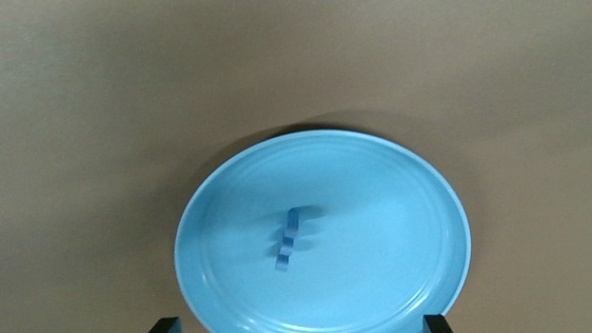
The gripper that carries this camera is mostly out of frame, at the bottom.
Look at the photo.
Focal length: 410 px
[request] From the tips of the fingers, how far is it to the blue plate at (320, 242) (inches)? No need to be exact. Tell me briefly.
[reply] The blue plate at (320, 242) is 5 in away.
